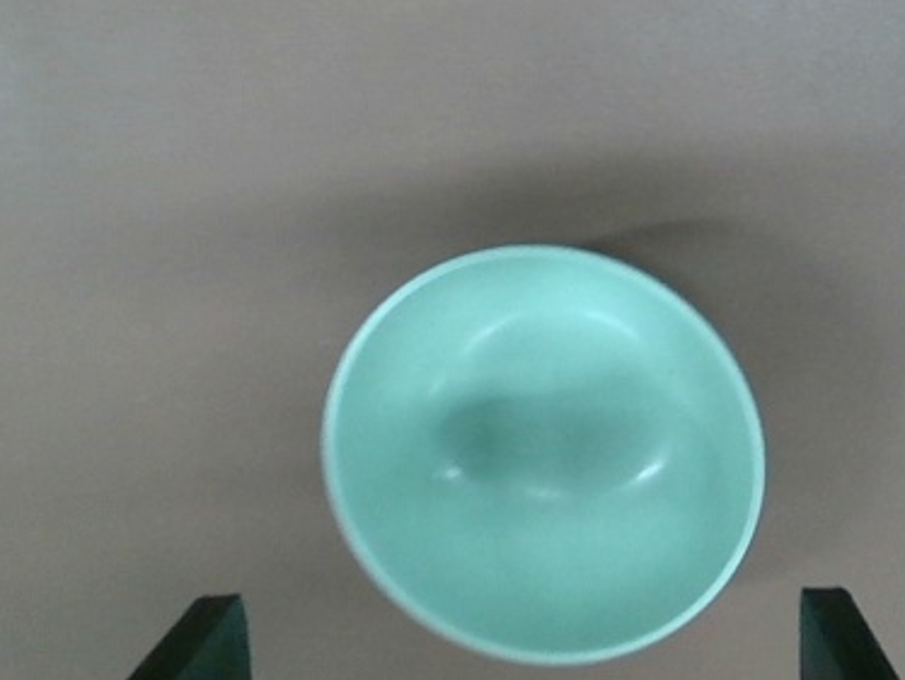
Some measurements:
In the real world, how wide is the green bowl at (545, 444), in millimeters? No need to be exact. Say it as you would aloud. One hundred thirty-six millimetres
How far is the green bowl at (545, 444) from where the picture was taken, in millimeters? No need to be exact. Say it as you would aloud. Three hundred twenty-six millimetres
